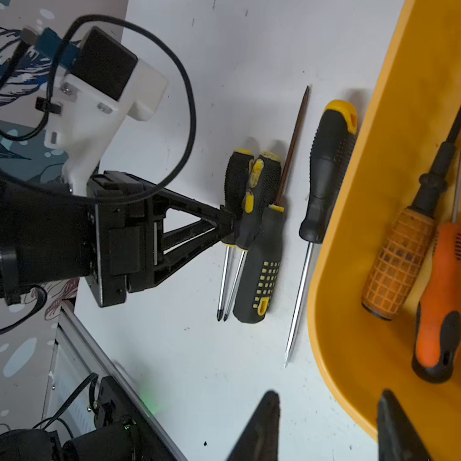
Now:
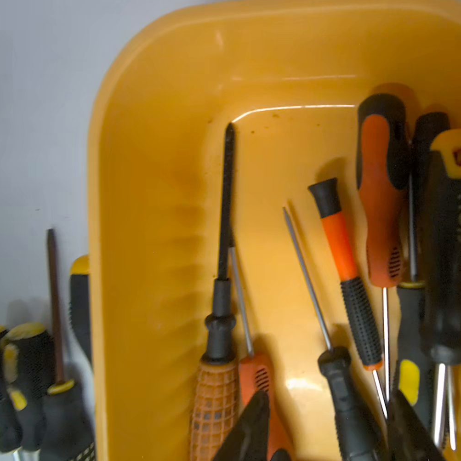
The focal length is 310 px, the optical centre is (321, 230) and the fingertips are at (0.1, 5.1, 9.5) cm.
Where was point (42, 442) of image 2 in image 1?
[253, 241]
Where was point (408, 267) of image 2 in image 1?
out of view
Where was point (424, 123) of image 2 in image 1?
out of view
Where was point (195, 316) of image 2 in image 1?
[410, 173]
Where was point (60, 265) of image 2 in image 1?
[304, 117]
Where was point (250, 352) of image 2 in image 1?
[452, 219]
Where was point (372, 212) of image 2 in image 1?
out of view
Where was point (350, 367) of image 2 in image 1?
out of view
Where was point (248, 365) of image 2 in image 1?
[450, 225]
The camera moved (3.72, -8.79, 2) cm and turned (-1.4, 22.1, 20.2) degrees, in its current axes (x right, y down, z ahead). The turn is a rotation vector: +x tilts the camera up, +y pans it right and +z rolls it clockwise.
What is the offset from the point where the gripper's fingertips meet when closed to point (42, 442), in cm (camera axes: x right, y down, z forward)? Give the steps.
Same point in image 1: (253, 241)
Lens distortion: small, but non-square pixels can throw off triangulation
Depth ≈ 19.5 cm
Right of the camera ≈ -17.7 cm
Down from the camera ≈ 12.5 cm
Offset = (right, down, depth) - fingertips = (-17.7, 12.5, 19.5) - (0.1, 5.1, 9.5) = (-17.8, 7.4, 10.0) cm
Would closing now pinch that exact spot? no
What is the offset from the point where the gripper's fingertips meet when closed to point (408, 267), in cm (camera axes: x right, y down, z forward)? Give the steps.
Same point in image 1: out of view, so can't triangulate
Depth ≈ 15.2 cm
Right of the camera = (x - centre x) · depth / focal length = (408 - 321) · 15.2 / 310 = 4.3 cm
Down from the camera = (y - centre y) · depth / focal length = (267 - 230) · 15.2 / 310 = 1.8 cm
Offset = (right, down, depth) - fingertips = (4.3, 1.8, 15.2) - (0.1, 5.1, 9.5) = (4.2, -3.3, 5.7) cm
Would closing now pinch that exact spot? no
